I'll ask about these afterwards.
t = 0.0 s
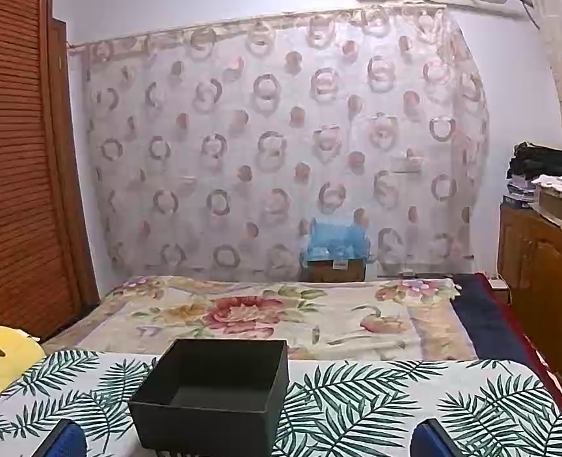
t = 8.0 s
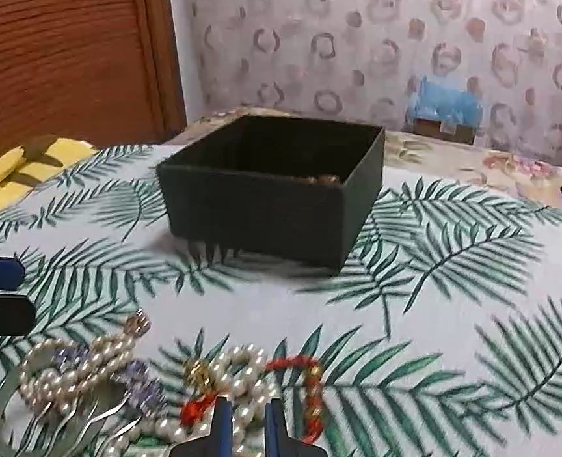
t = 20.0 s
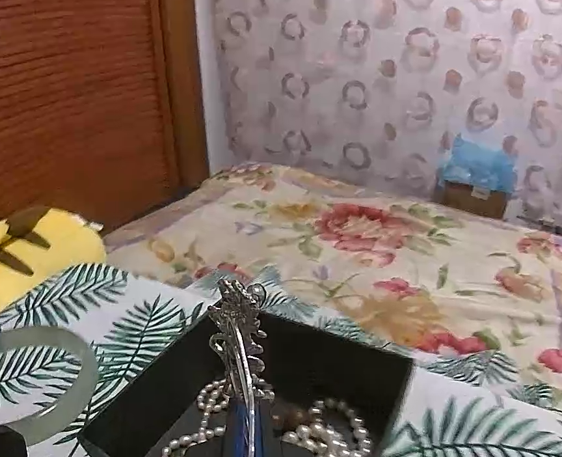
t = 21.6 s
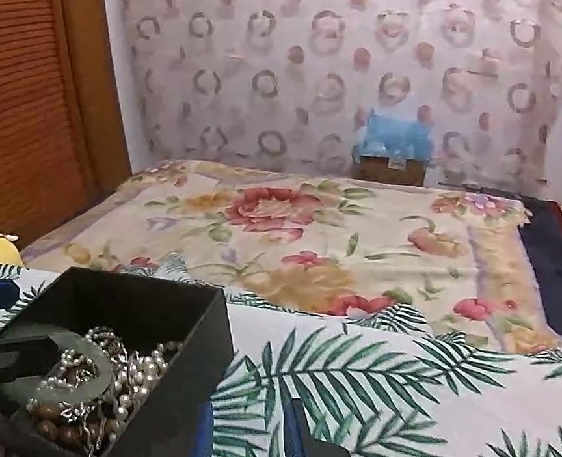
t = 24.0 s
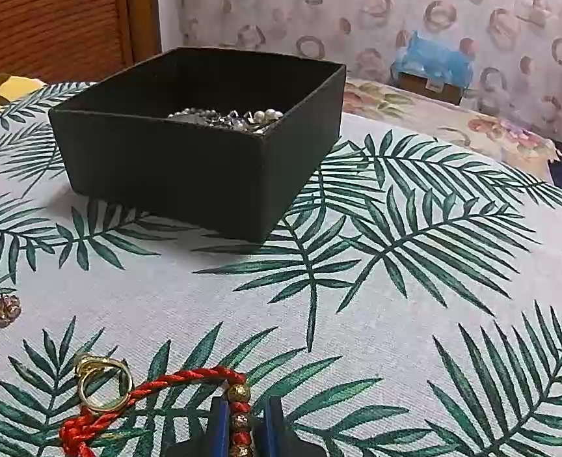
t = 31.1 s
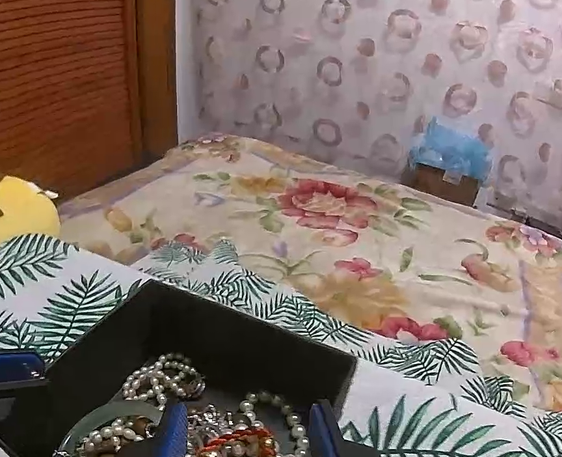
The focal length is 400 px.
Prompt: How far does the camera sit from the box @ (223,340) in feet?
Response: 0.7

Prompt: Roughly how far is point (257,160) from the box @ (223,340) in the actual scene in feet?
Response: 3.7

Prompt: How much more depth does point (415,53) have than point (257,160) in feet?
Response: 1.3

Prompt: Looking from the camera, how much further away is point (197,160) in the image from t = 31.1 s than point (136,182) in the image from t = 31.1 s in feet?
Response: 0.6

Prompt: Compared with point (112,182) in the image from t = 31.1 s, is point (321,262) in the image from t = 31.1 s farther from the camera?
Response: No

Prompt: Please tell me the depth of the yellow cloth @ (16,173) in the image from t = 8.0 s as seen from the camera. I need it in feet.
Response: 2.2

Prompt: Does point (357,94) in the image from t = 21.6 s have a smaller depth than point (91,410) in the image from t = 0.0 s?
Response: No

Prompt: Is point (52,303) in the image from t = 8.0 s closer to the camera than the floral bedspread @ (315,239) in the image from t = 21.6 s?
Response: Yes

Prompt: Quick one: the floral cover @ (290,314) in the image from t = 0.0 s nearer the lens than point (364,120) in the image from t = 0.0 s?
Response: Yes

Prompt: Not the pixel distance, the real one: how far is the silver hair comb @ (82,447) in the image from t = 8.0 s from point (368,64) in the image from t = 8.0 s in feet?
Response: 7.1

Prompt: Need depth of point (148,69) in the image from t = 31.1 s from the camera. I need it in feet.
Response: 4.1

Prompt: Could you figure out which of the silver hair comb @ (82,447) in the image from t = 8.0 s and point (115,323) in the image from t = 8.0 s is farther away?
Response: point (115,323) in the image from t = 8.0 s

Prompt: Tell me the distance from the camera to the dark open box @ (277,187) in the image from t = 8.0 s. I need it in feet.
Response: 0.7

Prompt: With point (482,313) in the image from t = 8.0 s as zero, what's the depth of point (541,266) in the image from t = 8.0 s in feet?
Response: 0.1

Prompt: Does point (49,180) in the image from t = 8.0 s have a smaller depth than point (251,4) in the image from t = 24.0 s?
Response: Yes

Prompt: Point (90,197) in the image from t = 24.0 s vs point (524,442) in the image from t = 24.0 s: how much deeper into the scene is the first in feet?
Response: 0.3

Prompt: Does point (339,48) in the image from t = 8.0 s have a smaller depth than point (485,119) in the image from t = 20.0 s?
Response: No

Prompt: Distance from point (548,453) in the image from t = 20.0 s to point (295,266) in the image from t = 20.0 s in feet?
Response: 2.5

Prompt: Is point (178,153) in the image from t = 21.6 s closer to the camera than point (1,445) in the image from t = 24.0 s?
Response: No

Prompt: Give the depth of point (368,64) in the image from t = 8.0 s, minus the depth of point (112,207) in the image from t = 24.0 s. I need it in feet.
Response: 5.8

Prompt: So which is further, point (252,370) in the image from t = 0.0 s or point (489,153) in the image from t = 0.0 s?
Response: point (489,153) in the image from t = 0.0 s

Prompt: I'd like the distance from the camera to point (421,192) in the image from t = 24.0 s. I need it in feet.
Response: 0.8

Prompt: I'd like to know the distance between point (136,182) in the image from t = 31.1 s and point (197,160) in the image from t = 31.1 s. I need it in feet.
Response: 0.8

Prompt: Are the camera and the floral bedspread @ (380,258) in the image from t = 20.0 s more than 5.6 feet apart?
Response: No

